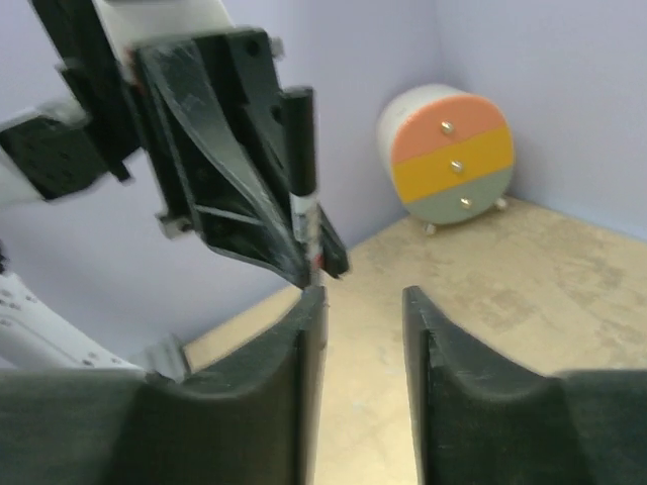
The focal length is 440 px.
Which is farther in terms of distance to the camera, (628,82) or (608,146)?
(608,146)

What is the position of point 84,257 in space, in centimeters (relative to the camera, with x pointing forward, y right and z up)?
(75.8, -39.1, -2.4)

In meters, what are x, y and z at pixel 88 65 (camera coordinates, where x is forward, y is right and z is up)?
(0.271, -0.137, 0.104)

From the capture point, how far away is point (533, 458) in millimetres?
47

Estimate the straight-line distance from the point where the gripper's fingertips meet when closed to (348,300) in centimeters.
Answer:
64.6

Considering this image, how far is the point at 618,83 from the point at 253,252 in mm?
654

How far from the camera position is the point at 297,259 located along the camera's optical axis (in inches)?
7.36

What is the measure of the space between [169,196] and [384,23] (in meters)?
0.746

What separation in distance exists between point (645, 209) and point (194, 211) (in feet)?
2.371

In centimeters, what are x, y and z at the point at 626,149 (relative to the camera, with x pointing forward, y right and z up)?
(63.6, 47.4, 14.7)

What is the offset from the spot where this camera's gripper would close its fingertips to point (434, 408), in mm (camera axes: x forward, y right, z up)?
(-53, 11, -20)

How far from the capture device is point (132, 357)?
849mm

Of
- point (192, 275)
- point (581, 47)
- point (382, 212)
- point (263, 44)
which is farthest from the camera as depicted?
point (382, 212)

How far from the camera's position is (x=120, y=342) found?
833 mm

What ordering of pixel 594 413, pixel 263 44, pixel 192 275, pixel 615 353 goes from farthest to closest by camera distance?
1. pixel 192 275
2. pixel 615 353
3. pixel 263 44
4. pixel 594 413

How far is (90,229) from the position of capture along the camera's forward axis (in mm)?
748

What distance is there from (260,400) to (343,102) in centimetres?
84.1

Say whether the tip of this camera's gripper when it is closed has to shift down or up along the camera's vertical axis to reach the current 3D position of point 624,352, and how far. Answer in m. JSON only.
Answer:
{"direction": "down", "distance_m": 0.122}

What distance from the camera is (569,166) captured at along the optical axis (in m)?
0.746

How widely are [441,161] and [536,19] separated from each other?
0.272 meters

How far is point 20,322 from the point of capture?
466 millimetres

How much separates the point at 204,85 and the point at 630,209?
0.737m

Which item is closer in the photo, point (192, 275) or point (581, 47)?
point (581, 47)

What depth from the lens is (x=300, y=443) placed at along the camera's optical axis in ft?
0.359

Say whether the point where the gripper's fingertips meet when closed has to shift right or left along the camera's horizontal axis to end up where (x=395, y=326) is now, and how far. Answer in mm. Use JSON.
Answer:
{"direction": "right", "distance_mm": 102}

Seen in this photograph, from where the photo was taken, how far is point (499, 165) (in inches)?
30.74

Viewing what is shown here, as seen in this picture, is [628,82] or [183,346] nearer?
[628,82]
